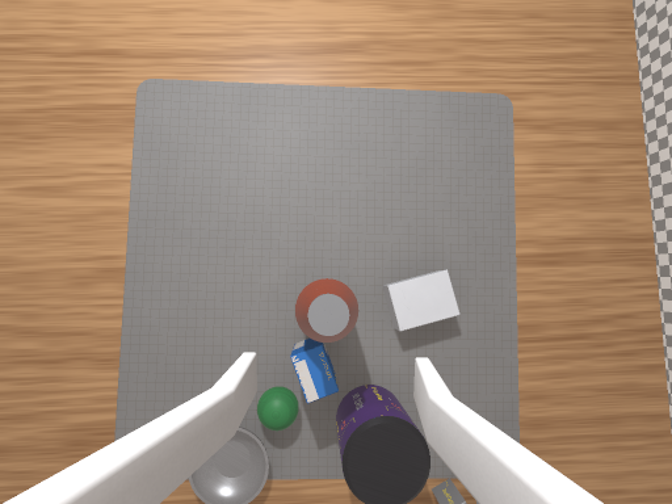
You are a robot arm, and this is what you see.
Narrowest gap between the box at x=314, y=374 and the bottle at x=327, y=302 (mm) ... 6 mm
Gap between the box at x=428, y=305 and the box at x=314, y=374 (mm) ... 79 mm
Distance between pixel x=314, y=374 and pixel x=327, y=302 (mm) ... 104 mm
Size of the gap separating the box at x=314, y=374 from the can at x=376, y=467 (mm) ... 26 mm
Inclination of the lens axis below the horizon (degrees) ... 85 deg
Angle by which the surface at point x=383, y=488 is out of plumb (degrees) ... 90 deg
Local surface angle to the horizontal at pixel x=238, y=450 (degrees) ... 1 deg
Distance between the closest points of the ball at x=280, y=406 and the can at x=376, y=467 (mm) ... 41 mm
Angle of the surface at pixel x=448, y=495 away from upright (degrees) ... 0 deg
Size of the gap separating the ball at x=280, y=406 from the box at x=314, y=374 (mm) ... 16 mm
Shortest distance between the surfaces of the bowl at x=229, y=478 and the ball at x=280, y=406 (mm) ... 15 mm
